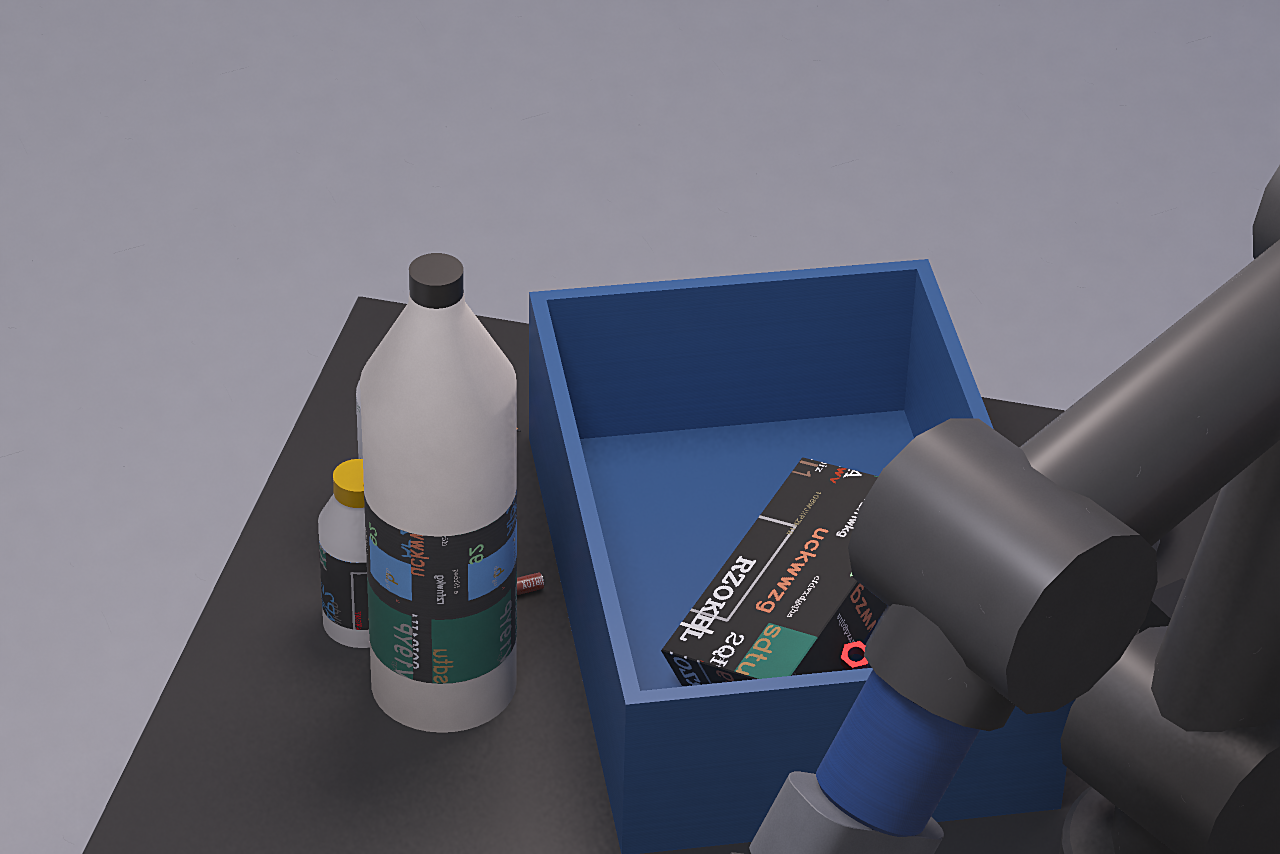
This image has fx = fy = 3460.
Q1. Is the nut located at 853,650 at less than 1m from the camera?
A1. no

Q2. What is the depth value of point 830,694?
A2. 1.93m

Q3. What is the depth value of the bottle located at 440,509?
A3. 1.95m

